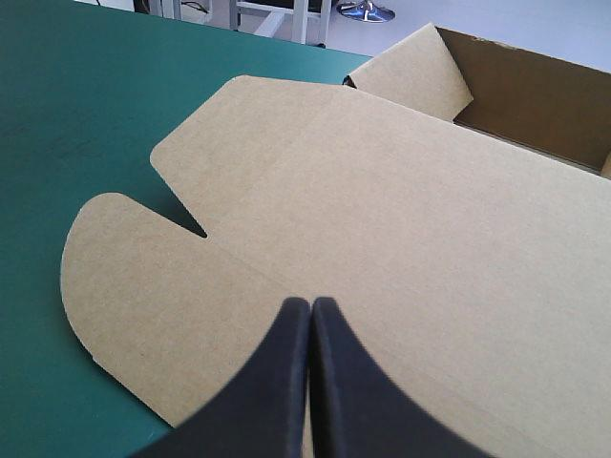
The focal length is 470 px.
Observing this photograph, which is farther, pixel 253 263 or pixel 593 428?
pixel 253 263

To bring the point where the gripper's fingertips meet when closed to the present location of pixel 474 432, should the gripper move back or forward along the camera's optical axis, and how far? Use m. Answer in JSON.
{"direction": "forward", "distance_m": 0.120}

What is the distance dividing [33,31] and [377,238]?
24.71 inches

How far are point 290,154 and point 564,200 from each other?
19.3cm

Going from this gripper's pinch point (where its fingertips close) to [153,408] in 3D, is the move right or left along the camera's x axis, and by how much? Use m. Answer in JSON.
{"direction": "left", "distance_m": 0.086}

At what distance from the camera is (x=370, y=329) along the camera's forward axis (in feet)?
0.924

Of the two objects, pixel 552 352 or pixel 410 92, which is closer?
pixel 552 352

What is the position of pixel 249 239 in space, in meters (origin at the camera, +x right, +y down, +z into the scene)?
(-0.038, 0.023, 0.325)

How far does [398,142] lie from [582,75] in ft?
0.817

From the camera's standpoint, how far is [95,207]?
13.89 inches

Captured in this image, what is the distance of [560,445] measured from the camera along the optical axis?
9.21 inches

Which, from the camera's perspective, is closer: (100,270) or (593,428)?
(593,428)

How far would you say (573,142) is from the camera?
514 mm

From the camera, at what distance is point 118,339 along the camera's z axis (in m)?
0.295

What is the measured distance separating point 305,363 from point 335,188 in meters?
0.254

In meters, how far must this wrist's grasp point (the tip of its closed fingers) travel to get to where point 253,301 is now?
0.185

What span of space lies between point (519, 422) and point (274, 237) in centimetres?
17.8

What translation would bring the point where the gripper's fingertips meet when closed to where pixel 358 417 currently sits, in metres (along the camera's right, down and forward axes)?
(0.007, -0.001, -0.053)

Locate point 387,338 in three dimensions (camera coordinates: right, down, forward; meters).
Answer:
(0.049, 0.077, 0.277)

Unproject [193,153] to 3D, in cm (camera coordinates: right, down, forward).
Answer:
(-8.9, -4.3, 37.9)

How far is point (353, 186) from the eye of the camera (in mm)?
340

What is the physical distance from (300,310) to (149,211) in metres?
0.262

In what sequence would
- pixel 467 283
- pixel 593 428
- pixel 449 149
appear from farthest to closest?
pixel 449 149 → pixel 467 283 → pixel 593 428

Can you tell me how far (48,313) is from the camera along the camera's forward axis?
0.312m

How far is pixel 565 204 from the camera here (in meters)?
0.312

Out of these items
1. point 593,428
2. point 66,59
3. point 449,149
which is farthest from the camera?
point 66,59

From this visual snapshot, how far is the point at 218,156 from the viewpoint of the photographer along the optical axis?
0.374 m
